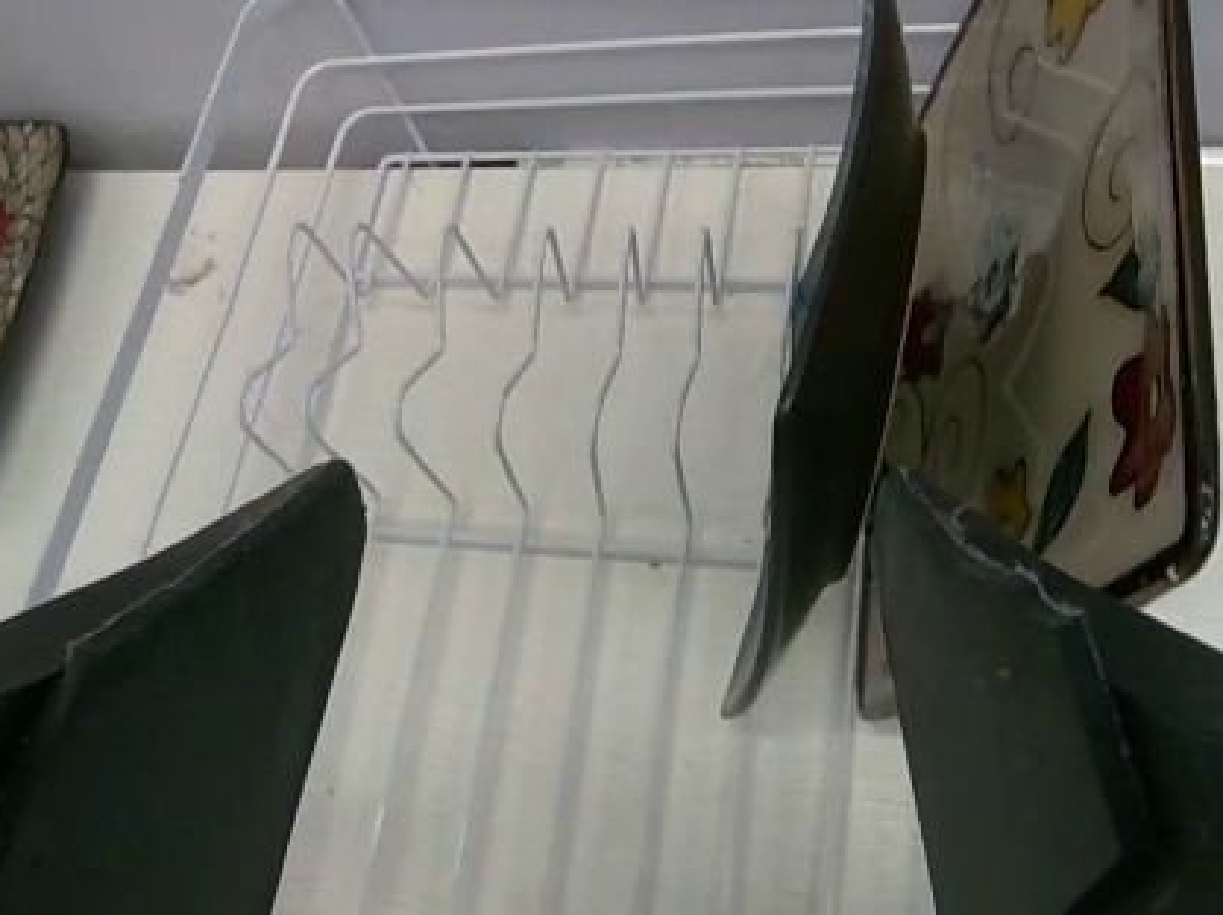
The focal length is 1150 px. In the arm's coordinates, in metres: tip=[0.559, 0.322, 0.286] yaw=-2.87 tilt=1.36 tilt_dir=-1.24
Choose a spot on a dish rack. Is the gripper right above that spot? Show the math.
Dish rack: at (497, 212)
Going straight down, the gripper lands at: (847, 764)
Error right in the image: about -0.133 m
Error up in the image: about 0.227 m
Image right, in the arm's axes = (cos(yaw), sin(yaw)) = (cos(-2.87), sin(-2.87)) = (-0.963, -0.268)
Image up, in the arm's axes = (-sin(yaw), cos(yaw)) = (0.268, -0.963)
Move = error right * image right + error up * image up = -0.133 * (-0.963, -0.268) + 0.227 * (0.268, -0.963) = (0.189, -0.183) m
New position = tip + move = (0.559, 0.322) + (0.189, -0.183) = (0.748, 0.139) m
Length of the move = sqrt(0.189^2 + (-0.183)^2) = 0.263 m
Lined up (within 0.02 m)? 0.263 >= 0.02, so no
